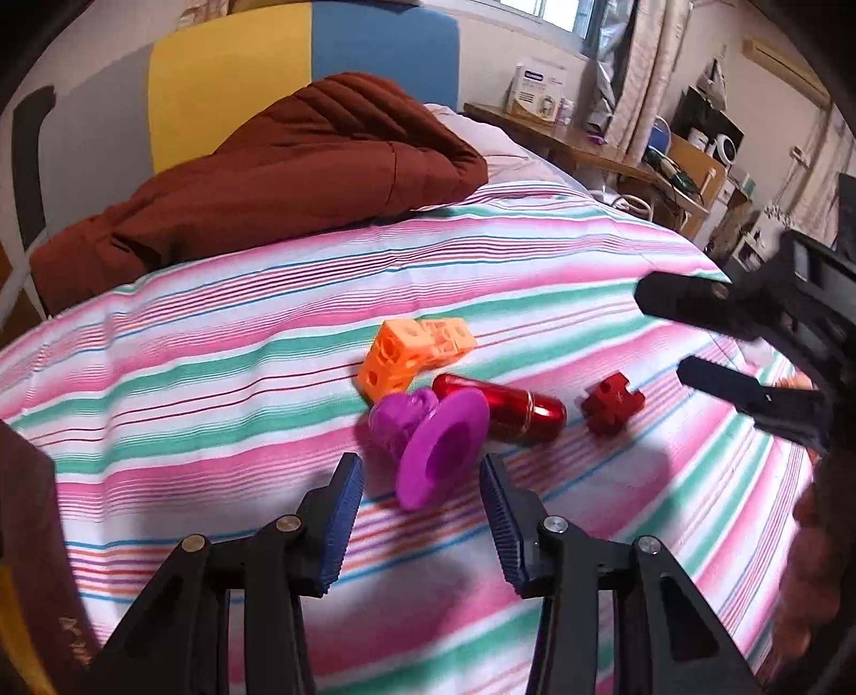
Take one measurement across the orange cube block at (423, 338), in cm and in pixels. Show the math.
Actual size ≈ 6.8 cm
Edges: (355, 377), (461, 318)
Apparent size = √((461 − 355)² + (377 − 318)²) = 121 px
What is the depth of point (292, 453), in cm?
14.5
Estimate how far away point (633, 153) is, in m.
0.99
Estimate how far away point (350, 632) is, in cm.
10.1
